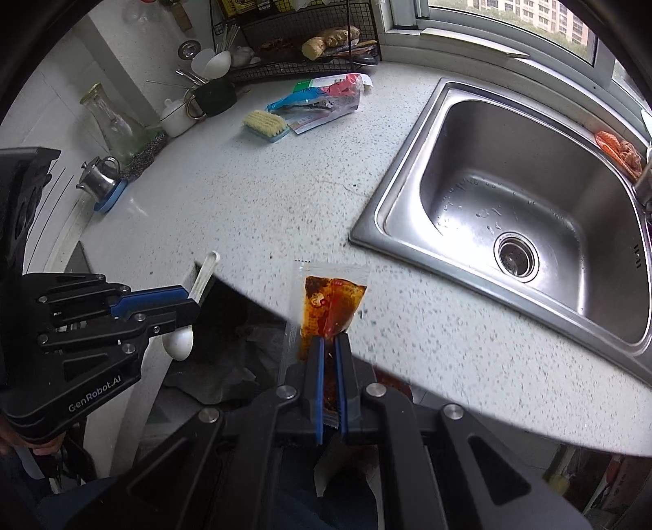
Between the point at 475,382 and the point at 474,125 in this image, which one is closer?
the point at 475,382

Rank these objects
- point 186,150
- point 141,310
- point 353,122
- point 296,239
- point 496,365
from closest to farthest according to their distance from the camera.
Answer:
point 141,310 → point 496,365 → point 296,239 → point 353,122 → point 186,150

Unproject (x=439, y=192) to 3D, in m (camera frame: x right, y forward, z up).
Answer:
(0.211, 0.420, 0.162)

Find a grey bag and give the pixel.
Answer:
(244, 347)

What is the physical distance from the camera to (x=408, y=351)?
0.174m

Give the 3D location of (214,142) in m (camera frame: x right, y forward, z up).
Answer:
(-0.203, 0.362, 0.241)

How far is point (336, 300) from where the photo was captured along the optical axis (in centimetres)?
12.5

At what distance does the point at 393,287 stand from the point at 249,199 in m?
0.195

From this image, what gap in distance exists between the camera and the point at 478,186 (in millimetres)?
423

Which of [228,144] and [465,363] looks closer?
[465,363]

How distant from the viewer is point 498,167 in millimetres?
385

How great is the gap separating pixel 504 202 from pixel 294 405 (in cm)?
53.2

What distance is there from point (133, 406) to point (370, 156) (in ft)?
1.436

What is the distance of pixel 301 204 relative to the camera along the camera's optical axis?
253 mm

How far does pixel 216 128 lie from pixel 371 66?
34.5 cm

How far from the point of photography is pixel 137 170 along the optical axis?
1.313 ft

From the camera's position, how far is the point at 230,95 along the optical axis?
0.391m

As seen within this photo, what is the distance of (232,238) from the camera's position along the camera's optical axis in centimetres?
25.6
